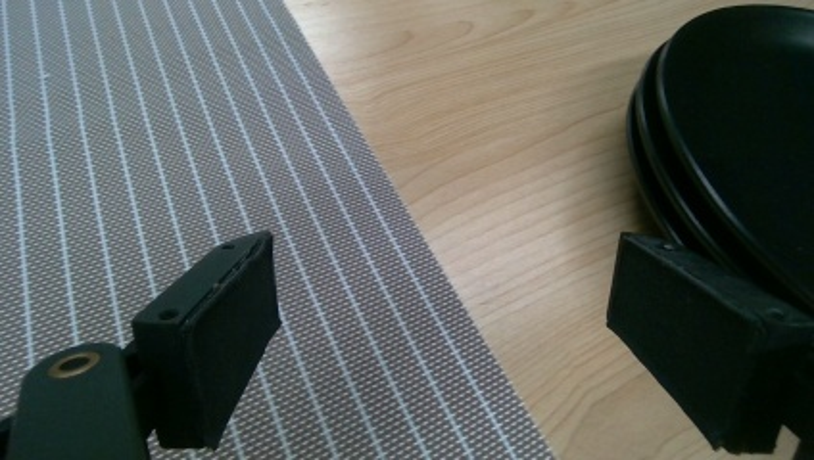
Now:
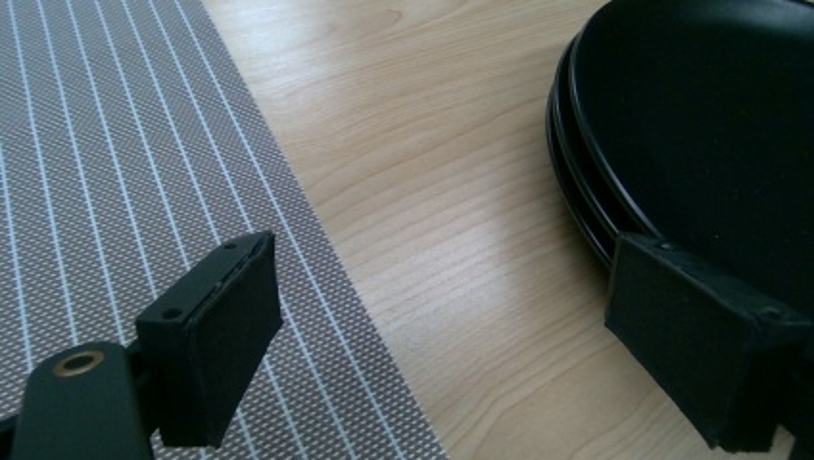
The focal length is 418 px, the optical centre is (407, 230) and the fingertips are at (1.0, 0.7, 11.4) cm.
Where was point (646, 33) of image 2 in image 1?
[719, 52]
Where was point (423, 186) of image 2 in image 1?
[506, 190]
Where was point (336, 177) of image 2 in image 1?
[425, 178]
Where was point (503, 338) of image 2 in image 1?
[590, 334]
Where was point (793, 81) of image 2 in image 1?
out of view
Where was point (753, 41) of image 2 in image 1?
out of view
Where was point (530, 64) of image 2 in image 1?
[598, 77]
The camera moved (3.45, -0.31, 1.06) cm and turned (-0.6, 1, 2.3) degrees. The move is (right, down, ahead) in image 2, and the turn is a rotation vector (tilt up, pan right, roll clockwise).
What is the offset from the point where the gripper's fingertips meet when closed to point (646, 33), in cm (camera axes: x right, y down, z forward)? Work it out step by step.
In image 1: (719, 52)
Lens distortion: small
With the camera's turn undone = (719, 52) rotated by (0.6, -1, -2.3) degrees = (702, 37)
Disparity in x = 702 - 646 = 56 px
Pixels from centre = 702 - 407 = 295 px
Depth = (focal length · move right - pixels from centre · move ahead) / disparity = (418 · 3.45 - 295 · 1.06) / 56 = (1442.1 - 312.7) / 56 = 1129.4 / 56 = 20.2 cm
Right of the camera ≈ 11.7 cm
Down from the camera ≈ -9.6 cm
Offset = (right, down, depth) - fingertips = (11.7, -9.6, 20.2) - (1.0, 0.7, 11.4) = (10.7, -10.3, 8.8) cm
Is that point where the fingertips would close? no
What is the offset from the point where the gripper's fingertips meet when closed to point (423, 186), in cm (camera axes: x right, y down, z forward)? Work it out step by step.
In image 1: (506, 190)
Lens distortion: small
With the camera's turn undone = (506, 190) rotated by (0.6, -1, -2.3) degrees = (497, 182)
Disparity in x = 497 - 423 = 74 px
Pixels from centre = 497 - 407 = 90 px
Depth = (focal length · move right - pixels from centre · move ahead) / disparity = (418 · 3.45 - 90 · 1.06) / 74 = (1442.1 - 95.4) / 74 = 1346.7 / 74 = 18.2 cm
Right of the camera = (x - centre x) · depth / focal length = (423 - 407) · 18.2 / 418 = 0.7 cm
Down from the camera = (y - centre y) · depth / focal length = (186 - 230) · 18.2 / 418 = -1.9 cm
Offset = (right, down, depth) - fingertips = (0.7, -1.9, 18.2) - (1.0, 0.7, 11.4) = (-0.3, -2.6, 6.8) cm
Is that point where the fingertips would close? no
